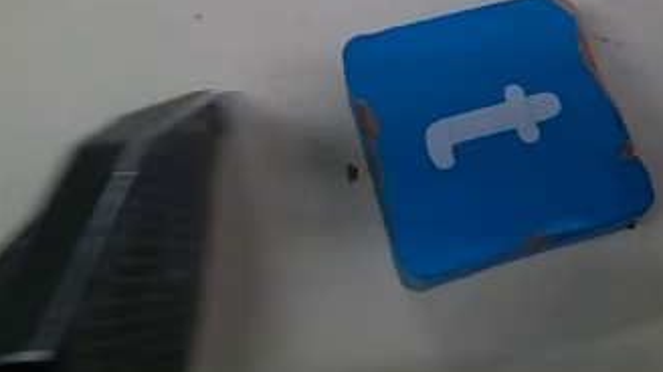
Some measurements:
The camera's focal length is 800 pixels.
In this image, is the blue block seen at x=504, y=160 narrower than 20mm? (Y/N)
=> N.
